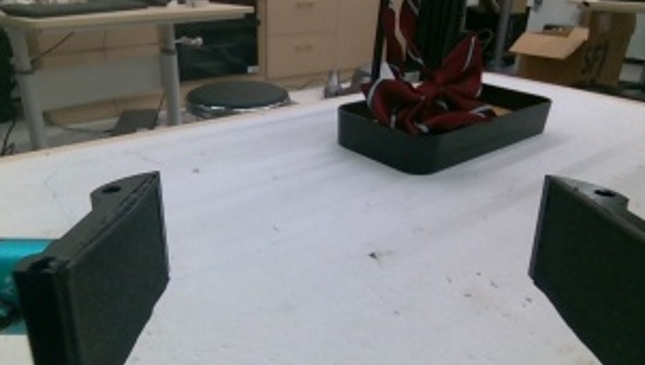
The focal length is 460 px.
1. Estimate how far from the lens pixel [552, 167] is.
0.361 meters.
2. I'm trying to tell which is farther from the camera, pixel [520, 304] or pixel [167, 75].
Pixel [167, 75].
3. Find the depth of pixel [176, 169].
0.324 meters.
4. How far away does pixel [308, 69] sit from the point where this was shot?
3.162 meters.
